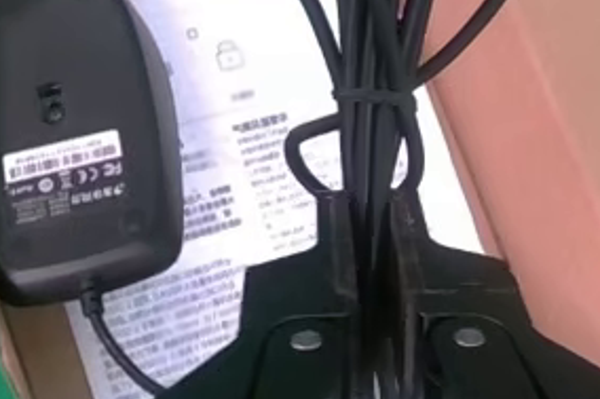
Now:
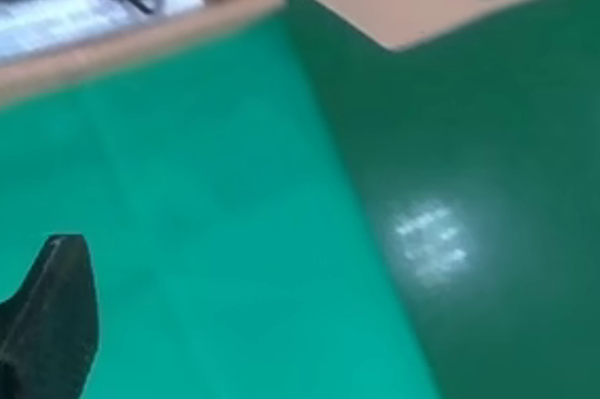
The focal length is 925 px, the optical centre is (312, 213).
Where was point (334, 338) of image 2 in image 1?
out of view
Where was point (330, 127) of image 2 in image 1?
out of view
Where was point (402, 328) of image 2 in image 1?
out of view
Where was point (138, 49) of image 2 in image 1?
out of view
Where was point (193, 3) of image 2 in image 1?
out of view
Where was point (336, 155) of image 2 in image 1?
out of view
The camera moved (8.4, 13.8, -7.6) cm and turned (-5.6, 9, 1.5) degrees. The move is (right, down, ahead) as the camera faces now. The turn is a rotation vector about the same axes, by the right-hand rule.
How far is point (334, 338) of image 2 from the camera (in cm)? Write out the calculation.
Same point in image 1: out of view, so can't triangulate
Depth by eye ~ 44.3 cm
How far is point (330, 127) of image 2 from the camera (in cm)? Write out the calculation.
Same point in image 1: out of view, so can't triangulate
Depth by eye ~ 46.2 cm
